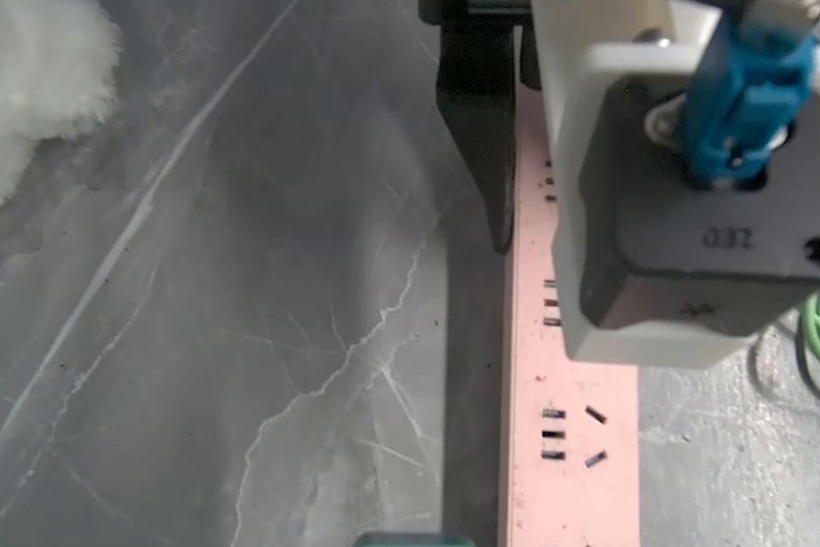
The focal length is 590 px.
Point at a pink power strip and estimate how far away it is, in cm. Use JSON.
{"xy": [569, 413], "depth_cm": 19.0}
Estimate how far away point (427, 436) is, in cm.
22.5
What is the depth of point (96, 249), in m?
0.243
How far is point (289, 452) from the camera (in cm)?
22.5
